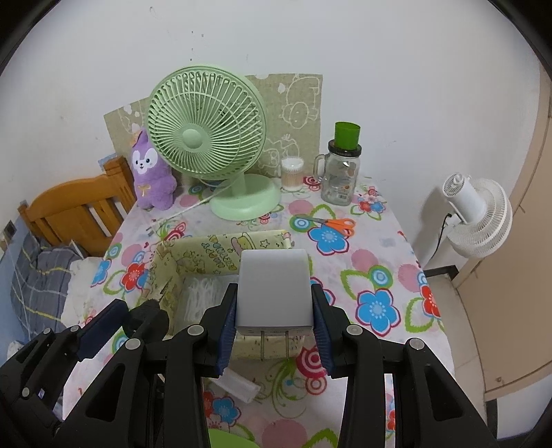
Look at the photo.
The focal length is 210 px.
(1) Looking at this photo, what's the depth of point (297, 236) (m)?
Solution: 0.421 metres
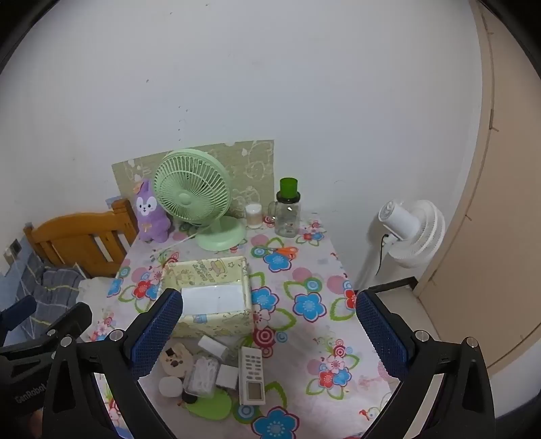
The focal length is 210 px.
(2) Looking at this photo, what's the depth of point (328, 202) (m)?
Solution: 0.793 metres
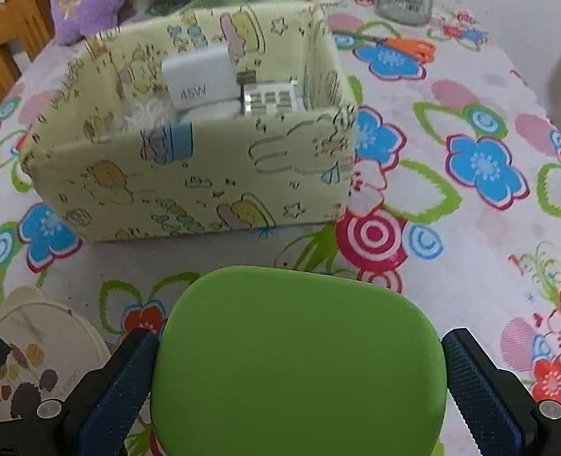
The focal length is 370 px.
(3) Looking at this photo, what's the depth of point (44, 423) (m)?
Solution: 0.063 metres
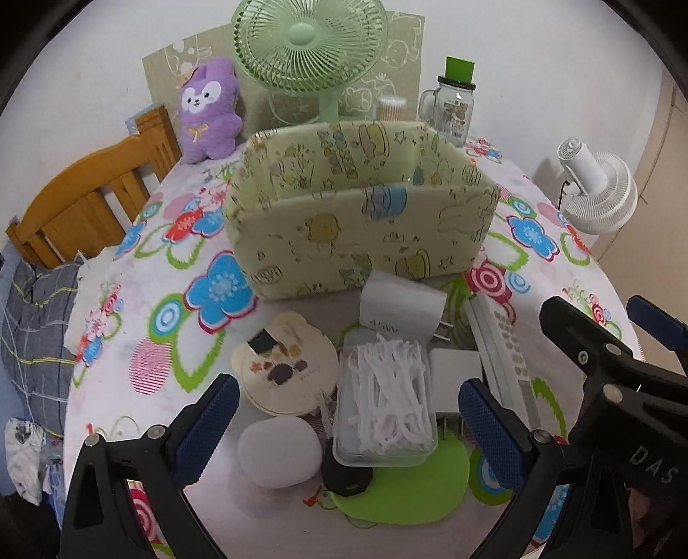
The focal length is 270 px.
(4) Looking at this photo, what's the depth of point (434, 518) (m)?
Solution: 0.121 metres
